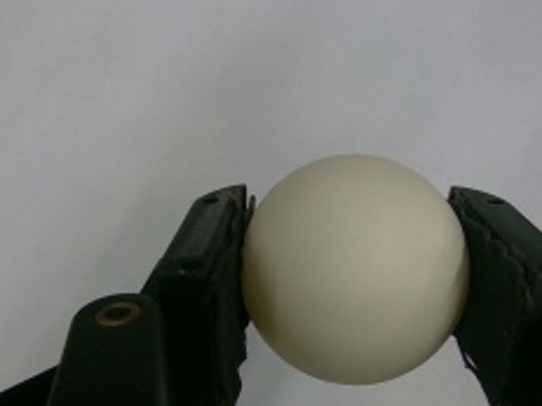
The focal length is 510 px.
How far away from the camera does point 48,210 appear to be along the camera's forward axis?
0.239 meters

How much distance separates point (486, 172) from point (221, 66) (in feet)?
0.448

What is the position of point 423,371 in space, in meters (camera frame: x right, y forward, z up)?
(0.063, 0.205, -0.070)

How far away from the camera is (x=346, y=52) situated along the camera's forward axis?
251 millimetres

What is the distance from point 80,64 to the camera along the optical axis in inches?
10.29

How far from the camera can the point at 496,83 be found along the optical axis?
9.45 inches

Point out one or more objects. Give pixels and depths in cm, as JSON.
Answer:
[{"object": "cream ball", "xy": [355, 271], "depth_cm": 7.9}]

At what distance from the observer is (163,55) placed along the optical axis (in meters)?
0.259

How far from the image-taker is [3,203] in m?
0.242

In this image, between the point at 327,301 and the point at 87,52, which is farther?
the point at 87,52

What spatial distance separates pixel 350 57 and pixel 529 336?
201 mm

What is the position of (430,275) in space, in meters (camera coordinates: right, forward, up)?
(0.026, 0.082, -0.012)

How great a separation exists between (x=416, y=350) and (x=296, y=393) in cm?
13.6

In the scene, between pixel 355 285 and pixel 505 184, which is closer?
pixel 355 285

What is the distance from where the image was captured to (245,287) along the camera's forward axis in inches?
3.61

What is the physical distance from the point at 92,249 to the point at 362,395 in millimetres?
133

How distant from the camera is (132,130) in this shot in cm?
24.8

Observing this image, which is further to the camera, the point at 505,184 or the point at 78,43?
the point at 78,43
